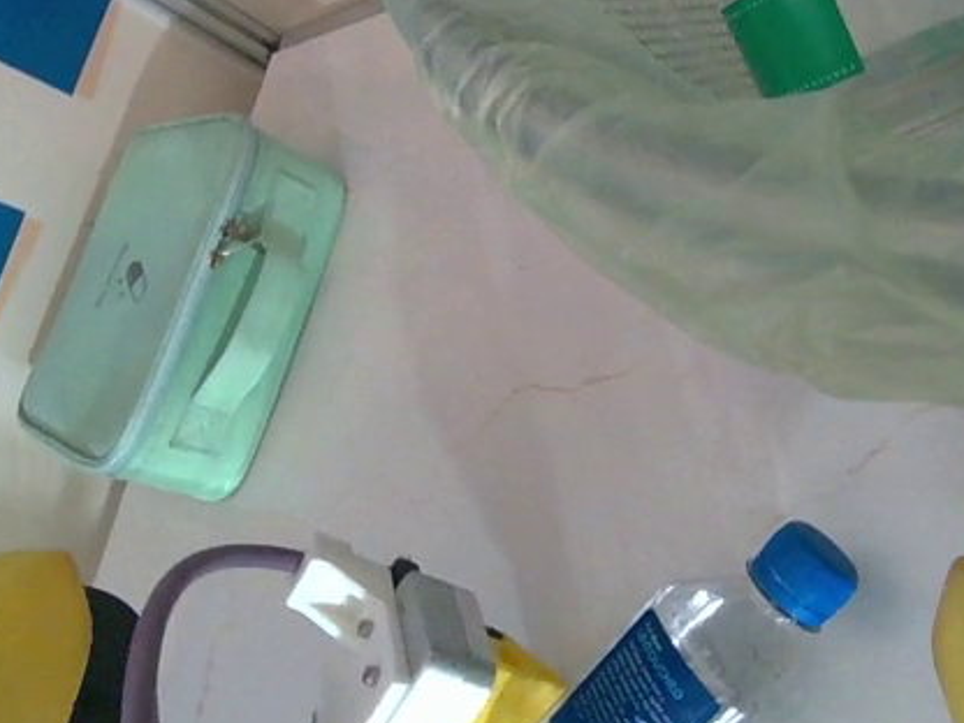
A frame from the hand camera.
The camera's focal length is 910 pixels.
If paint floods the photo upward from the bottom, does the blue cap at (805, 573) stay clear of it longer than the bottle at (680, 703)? Yes
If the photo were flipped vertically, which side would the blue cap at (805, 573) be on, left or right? Right
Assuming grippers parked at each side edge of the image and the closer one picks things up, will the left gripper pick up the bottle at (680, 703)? No
